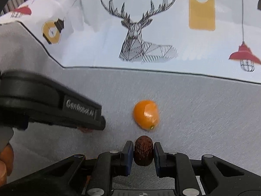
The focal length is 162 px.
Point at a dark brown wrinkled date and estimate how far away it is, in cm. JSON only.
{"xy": [143, 153], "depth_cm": 13.5}
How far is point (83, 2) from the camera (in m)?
0.350
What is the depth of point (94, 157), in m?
0.200
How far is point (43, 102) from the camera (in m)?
0.074
